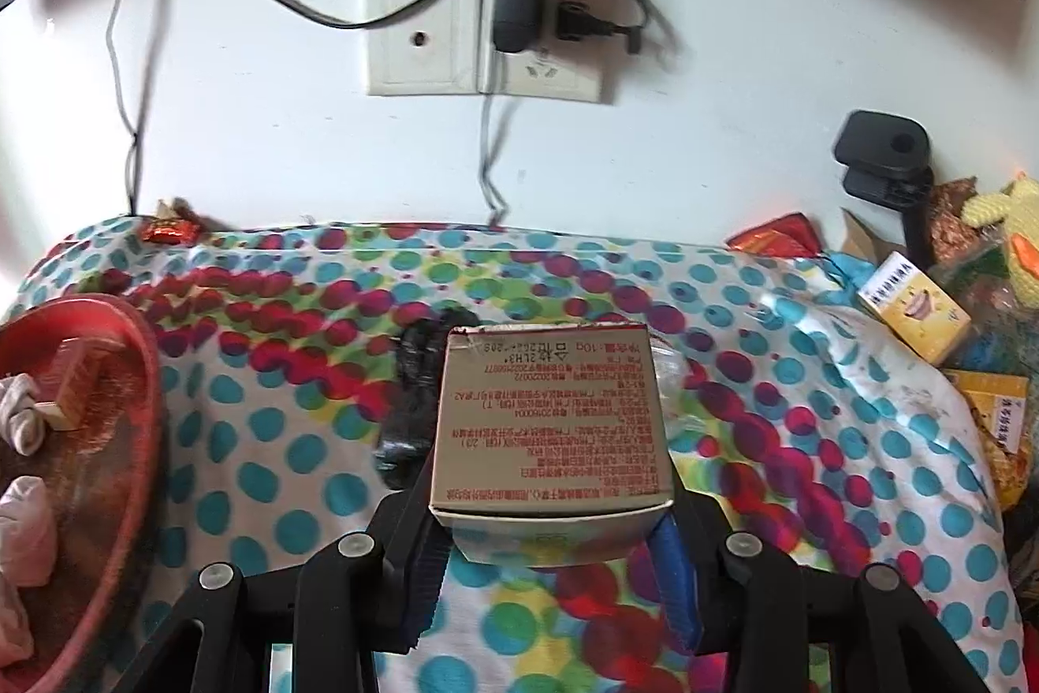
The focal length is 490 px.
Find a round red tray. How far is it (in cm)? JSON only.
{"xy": [149, 393], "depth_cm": 19.6}
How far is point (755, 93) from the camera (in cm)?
31.4
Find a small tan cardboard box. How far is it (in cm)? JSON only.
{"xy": [545, 416], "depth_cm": 9.4}
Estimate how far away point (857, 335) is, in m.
0.285
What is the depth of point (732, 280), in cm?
37.2
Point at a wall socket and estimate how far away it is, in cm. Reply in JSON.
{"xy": [471, 39], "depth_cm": 28.4}
